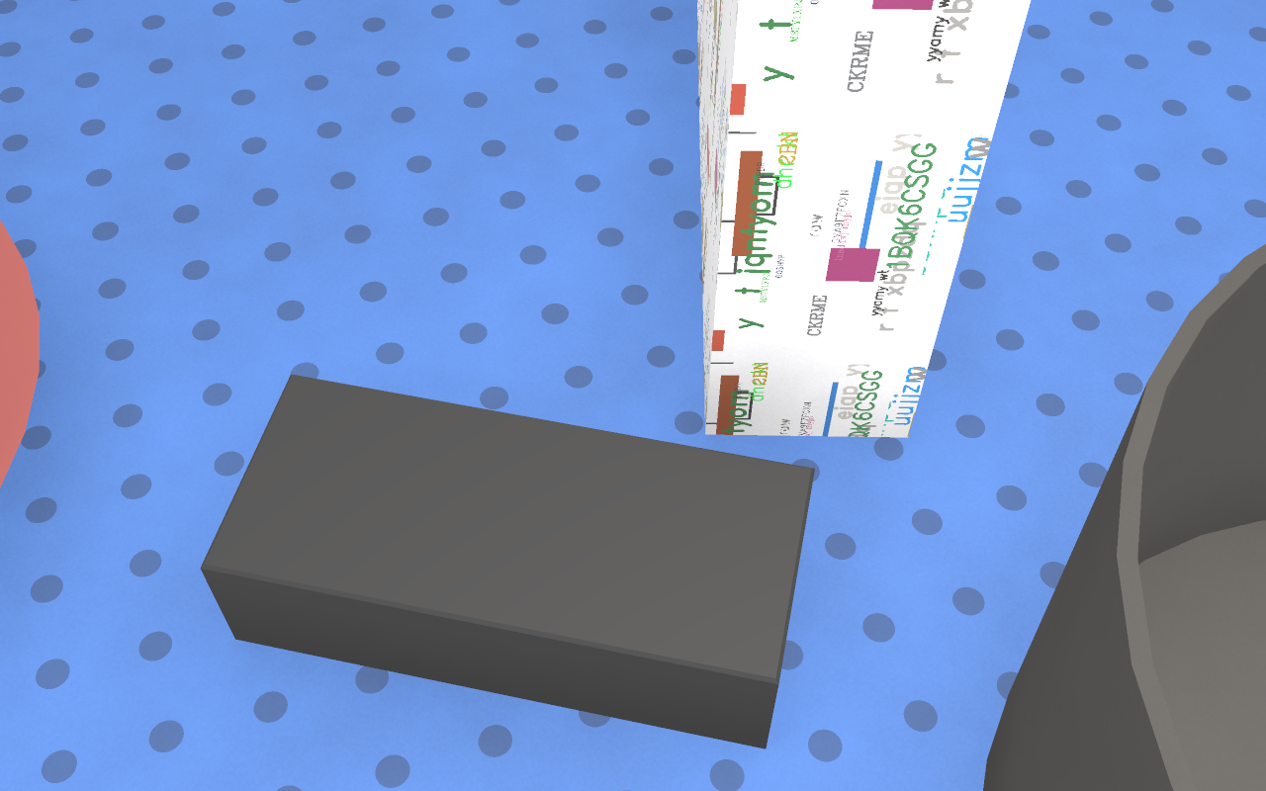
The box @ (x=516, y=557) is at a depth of 11.5 inches.
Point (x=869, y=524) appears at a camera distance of 13.3 inches.
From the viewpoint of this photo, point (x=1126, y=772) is 7.7 inches away.
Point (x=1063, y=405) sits 14.2 inches from the camera.
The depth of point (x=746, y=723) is 11.6 inches.
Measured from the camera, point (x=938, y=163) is 10.9 inches away.
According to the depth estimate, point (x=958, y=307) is 15.0 inches from the camera.
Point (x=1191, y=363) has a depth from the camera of 9.5 inches.
